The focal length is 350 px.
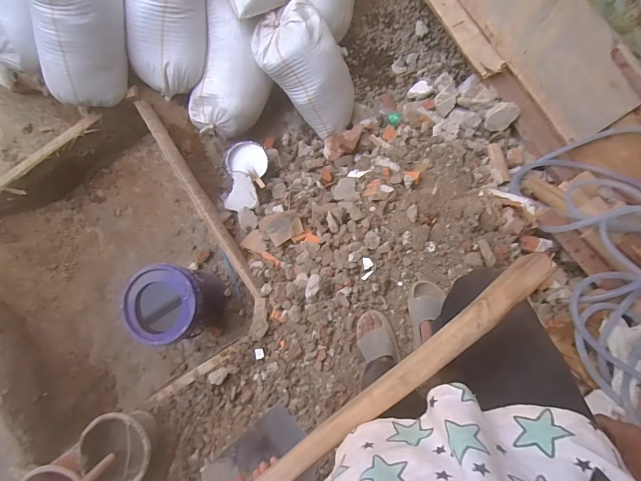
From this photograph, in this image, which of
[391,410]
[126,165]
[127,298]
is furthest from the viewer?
[126,165]

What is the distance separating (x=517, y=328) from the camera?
19.03 inches

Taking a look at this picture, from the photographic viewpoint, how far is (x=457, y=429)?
14.51 inches

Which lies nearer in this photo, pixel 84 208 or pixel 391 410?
pixel 391 410

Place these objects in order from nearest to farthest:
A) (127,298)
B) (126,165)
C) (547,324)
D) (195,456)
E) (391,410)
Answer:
(391,410) < (547,324) < (195,456) < (127,298) < (126,165)

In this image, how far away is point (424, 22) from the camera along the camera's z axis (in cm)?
157.8

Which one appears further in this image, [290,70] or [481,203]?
[290,70]

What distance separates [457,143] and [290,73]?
0.703 meters

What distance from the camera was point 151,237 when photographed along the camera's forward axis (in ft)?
5.489

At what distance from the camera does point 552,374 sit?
44.2 cm

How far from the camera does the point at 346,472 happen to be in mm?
399

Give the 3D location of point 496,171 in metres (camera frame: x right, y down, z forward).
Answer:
(0.685, -0.269, 1.351)

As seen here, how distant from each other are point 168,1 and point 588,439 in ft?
5.157

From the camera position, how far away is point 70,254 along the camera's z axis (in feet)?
5.589

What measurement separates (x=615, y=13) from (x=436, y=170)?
75.7 centimetres

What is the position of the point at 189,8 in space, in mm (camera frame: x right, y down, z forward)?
(-475, -844, 1263)

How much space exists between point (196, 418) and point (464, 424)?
1.160 m

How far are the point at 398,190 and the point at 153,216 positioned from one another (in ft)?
3.886

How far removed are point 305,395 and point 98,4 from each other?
1.482 m

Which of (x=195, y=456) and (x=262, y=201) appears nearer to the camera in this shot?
(x=195, y=456)

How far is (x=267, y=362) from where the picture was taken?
1.255 metres

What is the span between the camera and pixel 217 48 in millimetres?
1357

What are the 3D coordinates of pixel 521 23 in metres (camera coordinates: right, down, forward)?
(0.745, -0.803, 1.287)
